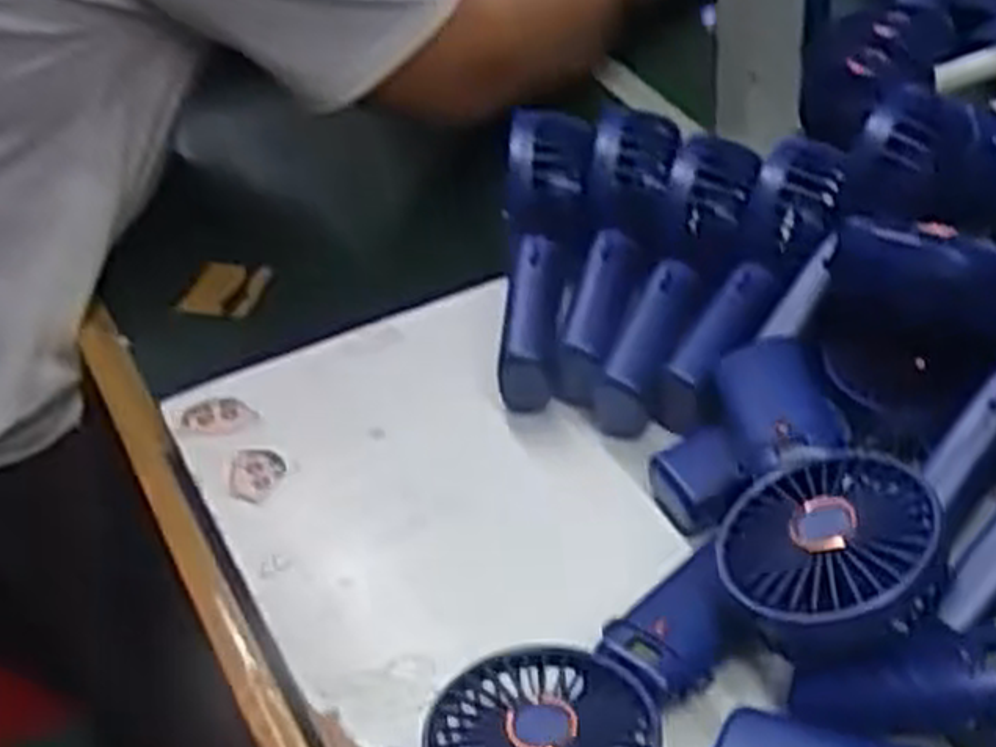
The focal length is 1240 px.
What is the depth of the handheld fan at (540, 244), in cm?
64.2
